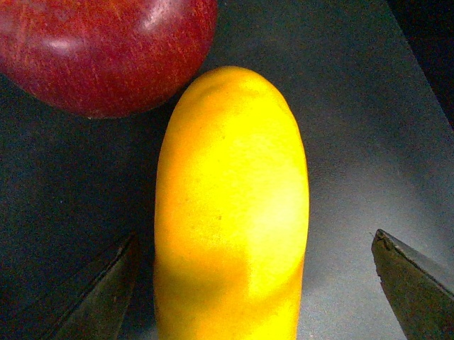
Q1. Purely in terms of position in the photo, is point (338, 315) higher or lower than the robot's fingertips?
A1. lower

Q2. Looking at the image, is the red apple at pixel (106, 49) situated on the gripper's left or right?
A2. left

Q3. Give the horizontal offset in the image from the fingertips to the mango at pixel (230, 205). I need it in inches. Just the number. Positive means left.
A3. +0.3

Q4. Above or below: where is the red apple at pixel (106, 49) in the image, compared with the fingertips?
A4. above

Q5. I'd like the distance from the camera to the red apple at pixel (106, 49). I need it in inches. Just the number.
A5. 2.9

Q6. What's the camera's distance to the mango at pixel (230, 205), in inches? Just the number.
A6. 3.1

